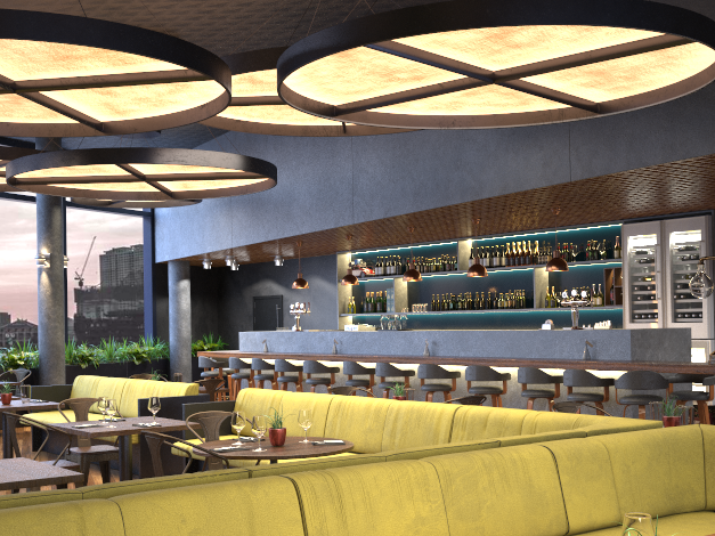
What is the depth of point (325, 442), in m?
6.35
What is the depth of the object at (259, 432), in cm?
609.5
